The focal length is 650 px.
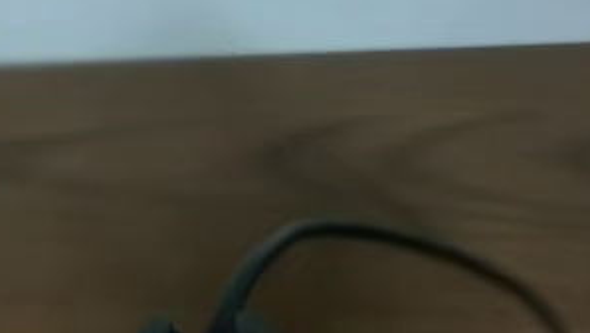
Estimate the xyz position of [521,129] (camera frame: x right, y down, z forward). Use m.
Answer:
(0.148, -0.025, 0.450)

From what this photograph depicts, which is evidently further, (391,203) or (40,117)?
(40,117)

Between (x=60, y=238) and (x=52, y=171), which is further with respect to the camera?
(x=52, y=171)

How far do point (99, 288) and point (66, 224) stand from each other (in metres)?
0.054

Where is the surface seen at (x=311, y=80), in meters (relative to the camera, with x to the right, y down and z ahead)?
(0.011, -0.064, 0.480)

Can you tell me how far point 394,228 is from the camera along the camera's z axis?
1.339 ft

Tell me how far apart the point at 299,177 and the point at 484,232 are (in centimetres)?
11.6

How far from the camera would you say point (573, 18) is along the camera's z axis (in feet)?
1.554

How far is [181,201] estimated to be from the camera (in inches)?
16.59

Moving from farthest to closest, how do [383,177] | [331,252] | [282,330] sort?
[383,177], [331,252], [282,330]

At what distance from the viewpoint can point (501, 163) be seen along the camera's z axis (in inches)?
17.10

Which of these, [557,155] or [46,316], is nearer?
[46,316]

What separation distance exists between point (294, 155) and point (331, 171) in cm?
2.8

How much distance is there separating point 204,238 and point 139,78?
153 mm

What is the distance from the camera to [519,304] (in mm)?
379

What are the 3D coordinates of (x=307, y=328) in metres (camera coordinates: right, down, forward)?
(0.006, 0.090, 0.372)

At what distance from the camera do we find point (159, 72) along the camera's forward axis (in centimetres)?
49.0

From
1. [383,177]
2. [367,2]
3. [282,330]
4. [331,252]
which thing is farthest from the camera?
[367,2]

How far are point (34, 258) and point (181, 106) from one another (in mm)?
150

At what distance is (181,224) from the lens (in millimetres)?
411

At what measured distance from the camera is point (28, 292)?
0.384 m

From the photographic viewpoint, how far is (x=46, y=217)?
0.415 m

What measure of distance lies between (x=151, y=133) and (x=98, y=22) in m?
0.102
